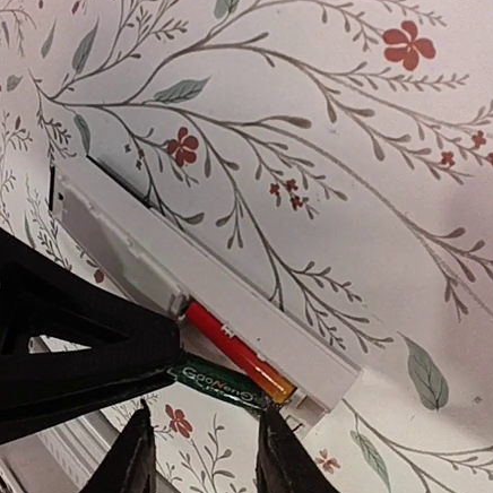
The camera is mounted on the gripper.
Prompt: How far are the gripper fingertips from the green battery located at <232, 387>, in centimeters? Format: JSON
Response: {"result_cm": 2.2}

